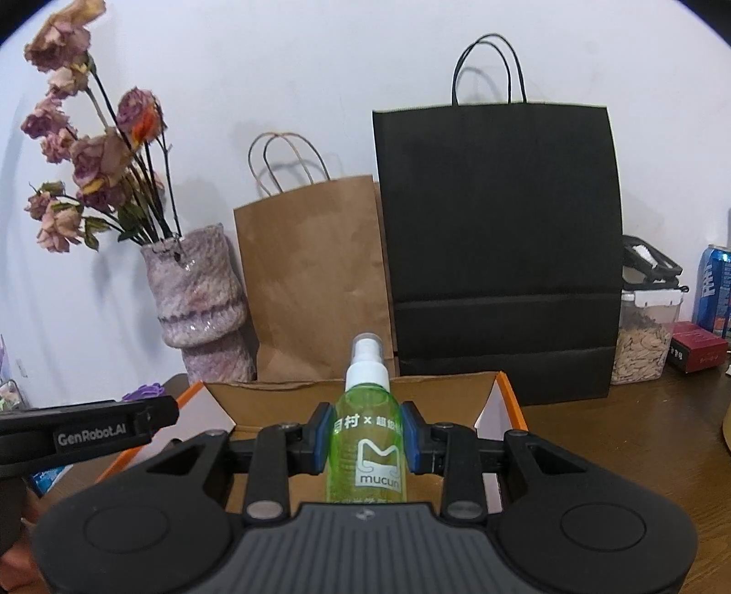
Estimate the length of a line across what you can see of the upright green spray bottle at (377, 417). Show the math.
Actual size ≈ 2.5 cm
Edges: (335, 417), (401, 418)
Size in pixels = √((401 − 335)² + (418 − 417)²) = 66 px
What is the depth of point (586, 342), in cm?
31.1
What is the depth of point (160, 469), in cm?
6.8
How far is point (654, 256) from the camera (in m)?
0.31
